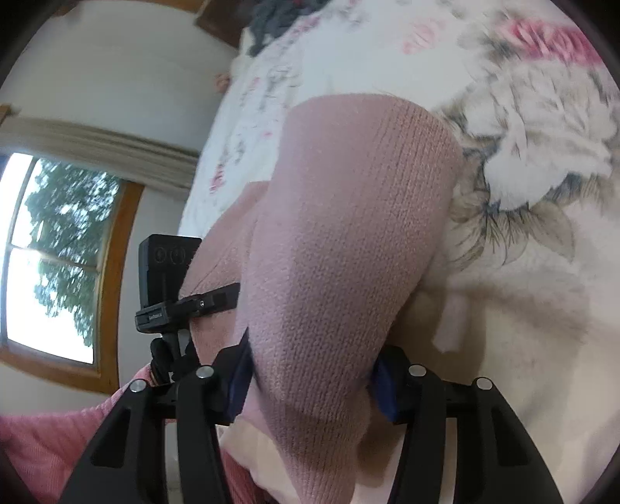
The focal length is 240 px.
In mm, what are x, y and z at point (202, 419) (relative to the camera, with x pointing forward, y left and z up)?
(51, 30, -43)

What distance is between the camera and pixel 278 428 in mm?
89

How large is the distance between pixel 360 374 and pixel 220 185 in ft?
2.209

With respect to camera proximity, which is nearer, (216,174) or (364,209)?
(364,209)

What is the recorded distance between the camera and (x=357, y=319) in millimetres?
86

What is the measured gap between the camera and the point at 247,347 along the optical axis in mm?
97

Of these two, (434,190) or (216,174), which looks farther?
(216,174)

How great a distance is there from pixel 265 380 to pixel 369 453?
13.3cm

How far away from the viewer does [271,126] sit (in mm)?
462

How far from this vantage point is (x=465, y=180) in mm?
134

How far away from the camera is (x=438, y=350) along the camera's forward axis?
0.429 feet

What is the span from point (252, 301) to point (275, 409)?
4.9 cm

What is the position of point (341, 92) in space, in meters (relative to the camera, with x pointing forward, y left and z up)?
(0.287, -0.048, 0.258)

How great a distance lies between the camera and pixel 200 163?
984 mm

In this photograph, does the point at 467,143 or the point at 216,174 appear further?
the point at 216,174

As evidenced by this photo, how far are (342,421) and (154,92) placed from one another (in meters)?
2.023

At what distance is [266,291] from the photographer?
0.314 ft
